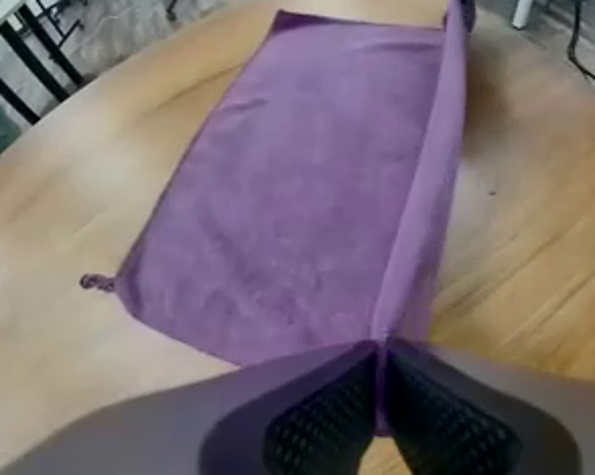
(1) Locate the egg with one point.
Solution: not in frame
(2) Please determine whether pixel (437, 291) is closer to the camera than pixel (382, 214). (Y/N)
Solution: Y
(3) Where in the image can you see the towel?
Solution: (323, 185)
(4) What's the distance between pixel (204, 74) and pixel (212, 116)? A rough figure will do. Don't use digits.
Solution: seven centimetres
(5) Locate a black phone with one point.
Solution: not found
